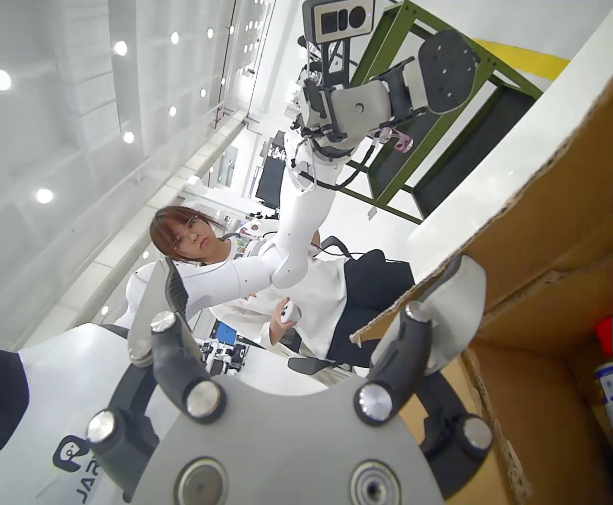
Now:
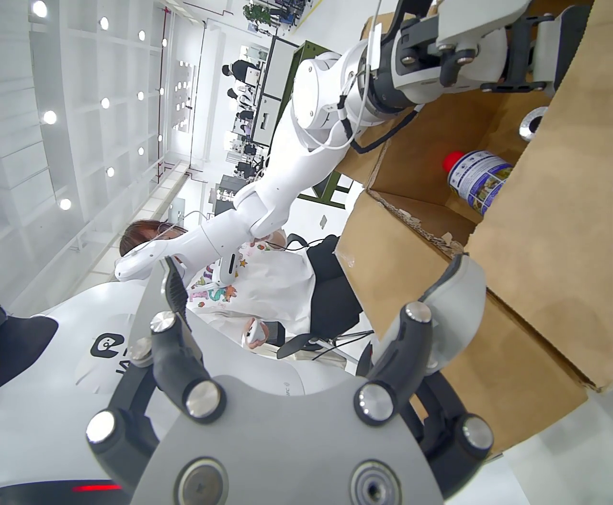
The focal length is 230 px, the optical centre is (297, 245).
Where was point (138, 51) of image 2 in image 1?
out of view
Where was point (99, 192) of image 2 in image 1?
[160, 130]
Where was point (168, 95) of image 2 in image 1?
[238, 35]
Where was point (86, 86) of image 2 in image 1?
[158, 18]
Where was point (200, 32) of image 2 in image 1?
out of view
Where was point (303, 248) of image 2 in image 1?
[343, 257]
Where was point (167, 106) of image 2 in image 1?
[234, 47]
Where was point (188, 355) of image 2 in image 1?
on the gripper
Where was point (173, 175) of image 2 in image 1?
[230, 122]
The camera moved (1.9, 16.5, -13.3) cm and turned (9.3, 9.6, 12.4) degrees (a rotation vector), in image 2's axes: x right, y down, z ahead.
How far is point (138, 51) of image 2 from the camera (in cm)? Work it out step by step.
In image 1: out of view, so can't triangulate
Depth ≈ 487.1 cm
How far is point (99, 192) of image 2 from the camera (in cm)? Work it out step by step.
In image 1: (160, 130)
Lens distortion: small
Corrected for the turn = (160, 130) rotated by (-9.3, -9.6, -12.4) degrees = (92, 199)
Shift in x = 92 - 99 = -7 px, too small to triangulate
Depth ≈ 493.0 cm
